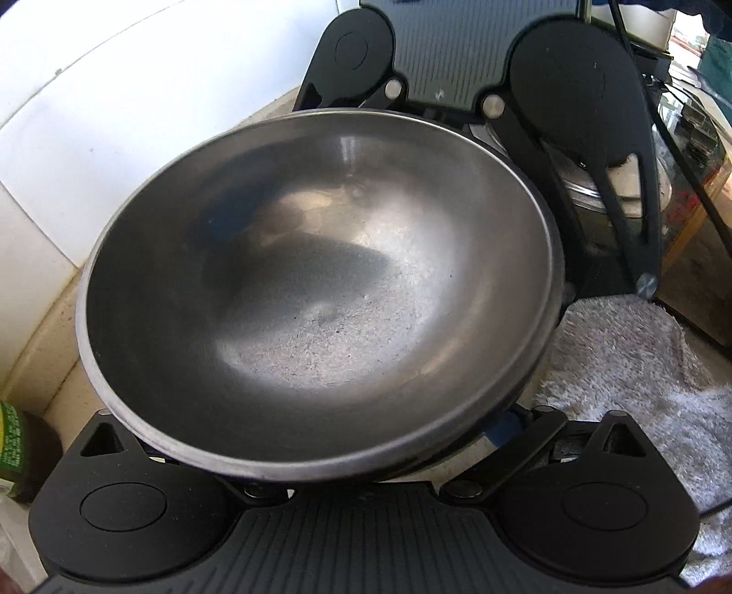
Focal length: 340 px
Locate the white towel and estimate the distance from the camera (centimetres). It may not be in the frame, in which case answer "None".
(641,366), 14.3cm

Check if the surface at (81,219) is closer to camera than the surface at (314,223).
Nope.

